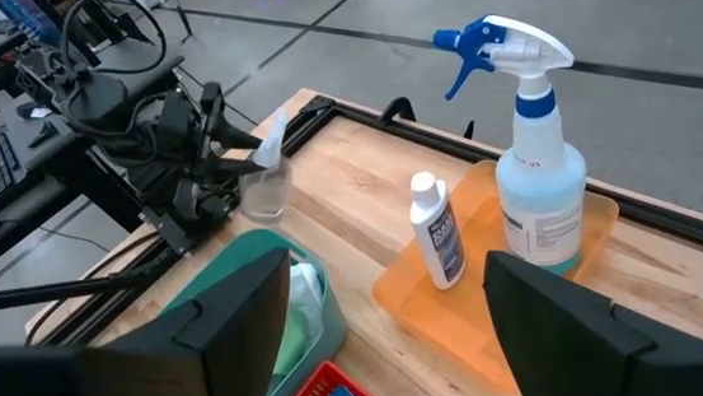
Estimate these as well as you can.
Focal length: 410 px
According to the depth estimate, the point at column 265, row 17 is 161.0 inches from the camera.
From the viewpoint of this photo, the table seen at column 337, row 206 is 28.3 inches away.
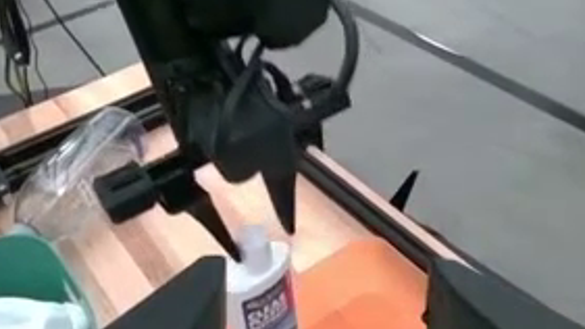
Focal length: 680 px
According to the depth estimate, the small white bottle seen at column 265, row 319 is 20.5 inches from the camera.
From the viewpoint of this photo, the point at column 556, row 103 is 96.3 inches away.
